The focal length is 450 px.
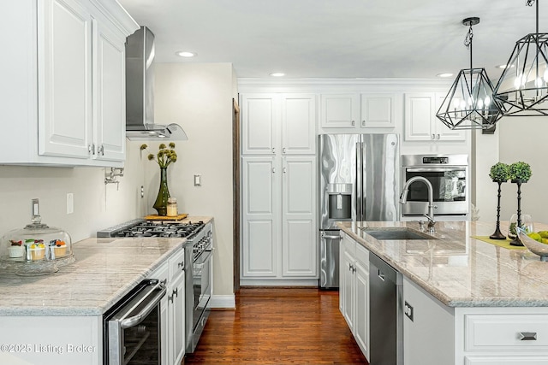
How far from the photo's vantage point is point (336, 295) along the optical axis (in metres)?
4.89

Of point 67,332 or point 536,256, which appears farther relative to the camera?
point 536,256

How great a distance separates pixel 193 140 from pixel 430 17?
2383 mm

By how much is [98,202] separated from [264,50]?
1955 millimetres

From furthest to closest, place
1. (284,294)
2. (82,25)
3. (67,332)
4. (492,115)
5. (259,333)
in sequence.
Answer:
(284,294)
(259,333)
(492,115)
(82,25)
(67,332)

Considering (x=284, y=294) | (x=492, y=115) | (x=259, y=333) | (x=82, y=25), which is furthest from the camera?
(x=284, y=294)

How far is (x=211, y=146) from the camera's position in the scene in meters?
4.38

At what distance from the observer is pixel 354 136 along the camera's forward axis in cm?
504

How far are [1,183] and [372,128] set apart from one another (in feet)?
13.4

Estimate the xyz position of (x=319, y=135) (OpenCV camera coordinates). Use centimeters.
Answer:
(52, -54, 508)

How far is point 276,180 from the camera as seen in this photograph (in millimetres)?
5188

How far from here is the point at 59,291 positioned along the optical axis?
1640 millimetres

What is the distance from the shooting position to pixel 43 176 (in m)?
2.34

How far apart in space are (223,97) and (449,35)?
2087 millimetres

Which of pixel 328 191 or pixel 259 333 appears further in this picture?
pixel 328 191

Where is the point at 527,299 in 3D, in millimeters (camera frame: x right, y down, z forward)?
(887, 411, 1562)

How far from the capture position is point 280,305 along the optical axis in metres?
4.51

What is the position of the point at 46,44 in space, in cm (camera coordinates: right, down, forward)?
(-88, -53, 172)

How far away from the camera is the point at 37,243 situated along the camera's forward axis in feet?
6.24

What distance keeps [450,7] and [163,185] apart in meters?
2.75

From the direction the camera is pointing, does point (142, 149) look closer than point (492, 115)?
No

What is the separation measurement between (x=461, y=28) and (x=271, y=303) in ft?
10.1

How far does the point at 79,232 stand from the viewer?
2795 millimetres
